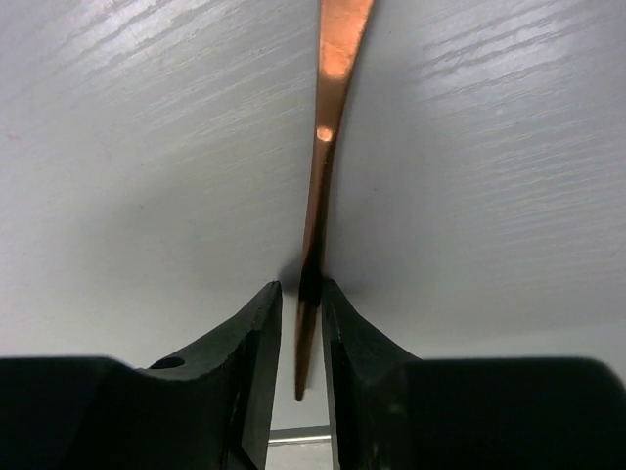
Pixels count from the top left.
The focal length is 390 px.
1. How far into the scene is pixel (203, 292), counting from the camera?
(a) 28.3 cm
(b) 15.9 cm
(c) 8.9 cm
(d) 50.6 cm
b
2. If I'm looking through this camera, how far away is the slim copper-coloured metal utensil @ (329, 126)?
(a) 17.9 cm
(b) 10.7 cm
b
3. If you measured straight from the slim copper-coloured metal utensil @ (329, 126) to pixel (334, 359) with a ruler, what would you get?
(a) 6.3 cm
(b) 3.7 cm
a
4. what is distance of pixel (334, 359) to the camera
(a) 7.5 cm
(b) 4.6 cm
a
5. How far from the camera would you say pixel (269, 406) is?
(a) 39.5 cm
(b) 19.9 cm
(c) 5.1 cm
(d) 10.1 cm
d
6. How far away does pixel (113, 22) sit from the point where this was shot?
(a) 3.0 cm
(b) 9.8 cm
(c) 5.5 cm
b
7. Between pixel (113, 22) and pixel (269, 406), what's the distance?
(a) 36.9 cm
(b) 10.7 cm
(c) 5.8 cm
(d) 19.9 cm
b
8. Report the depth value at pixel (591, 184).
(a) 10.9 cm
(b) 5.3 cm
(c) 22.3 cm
a
